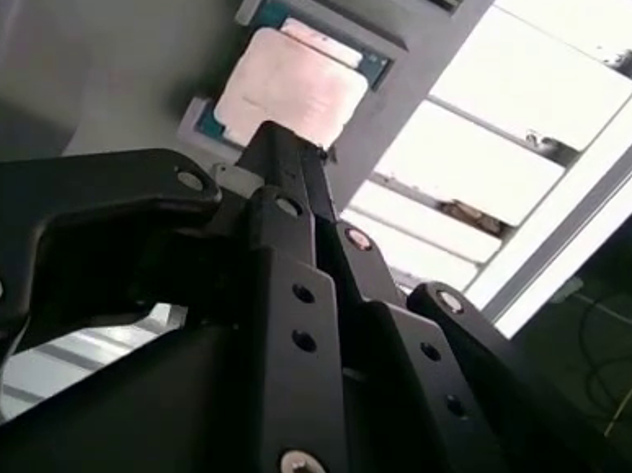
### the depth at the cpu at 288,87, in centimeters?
~21.6 cm.

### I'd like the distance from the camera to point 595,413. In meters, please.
~1.605 m.

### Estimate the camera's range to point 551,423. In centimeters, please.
~10.5 cm.

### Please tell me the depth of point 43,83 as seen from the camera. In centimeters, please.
~22.5 cm.

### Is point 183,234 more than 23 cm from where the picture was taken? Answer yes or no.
No.

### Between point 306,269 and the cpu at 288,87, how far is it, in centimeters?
~12.5 cm.

